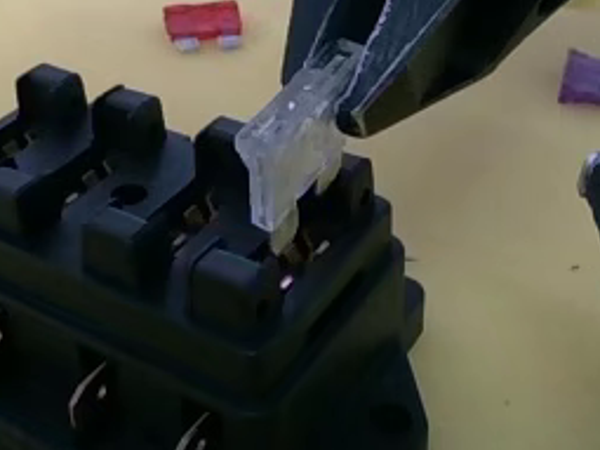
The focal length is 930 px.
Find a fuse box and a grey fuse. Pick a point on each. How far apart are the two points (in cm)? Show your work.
Fuse box: pixel (170, 335), depth: about 10.6 cm
Grey fuse: pixel (292, 144), depth: about 9.6 cm
Difference across the image: about 2.5 cm
Depth difference = 10.6 - 9.6 = 1.0 cm
Total distance = sqrt(difference across the image^2 + depth difference^2) = sqrt(2.5^2 + 1.0^2) = 2.7 cm
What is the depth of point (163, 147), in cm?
13.3
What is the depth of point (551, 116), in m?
0.19
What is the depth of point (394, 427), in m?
0.12
